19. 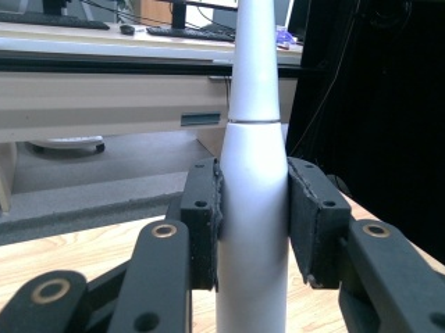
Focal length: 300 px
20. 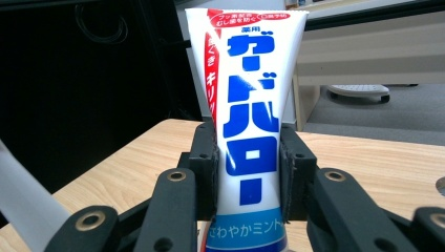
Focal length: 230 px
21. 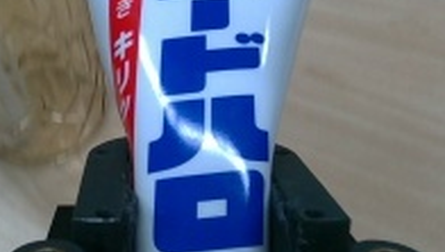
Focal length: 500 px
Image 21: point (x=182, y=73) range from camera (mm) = 88
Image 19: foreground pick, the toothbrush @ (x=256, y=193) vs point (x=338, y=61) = toothbrush @ (x=256, y=193)
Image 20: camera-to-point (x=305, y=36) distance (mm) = 1165
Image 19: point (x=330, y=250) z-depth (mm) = 77
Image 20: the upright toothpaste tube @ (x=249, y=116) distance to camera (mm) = 86
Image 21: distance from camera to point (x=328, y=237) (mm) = 75
